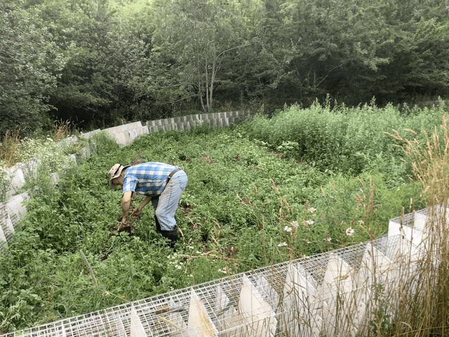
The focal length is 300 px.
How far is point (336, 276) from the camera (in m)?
2.141
